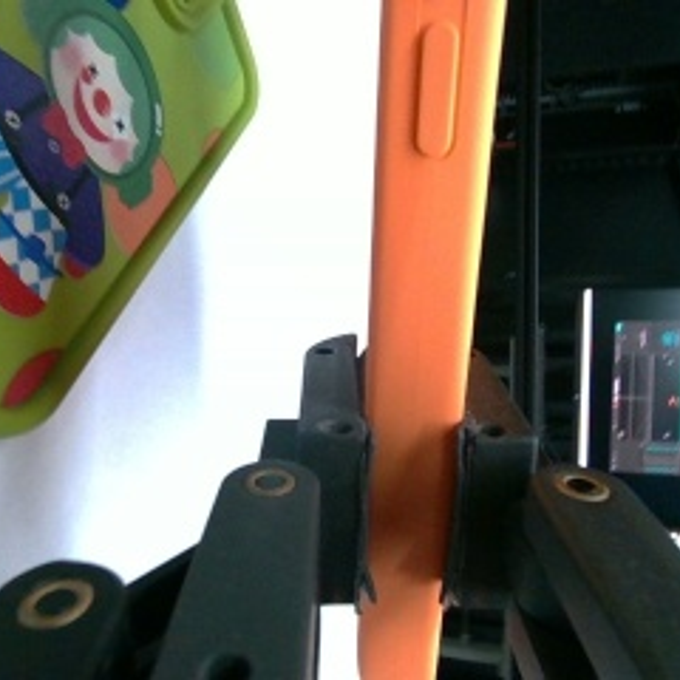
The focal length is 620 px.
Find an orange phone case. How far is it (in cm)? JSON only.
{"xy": [443, 35], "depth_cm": 6.5}
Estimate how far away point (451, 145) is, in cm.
6.8
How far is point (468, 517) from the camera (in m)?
0.08
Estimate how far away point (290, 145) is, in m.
0.27
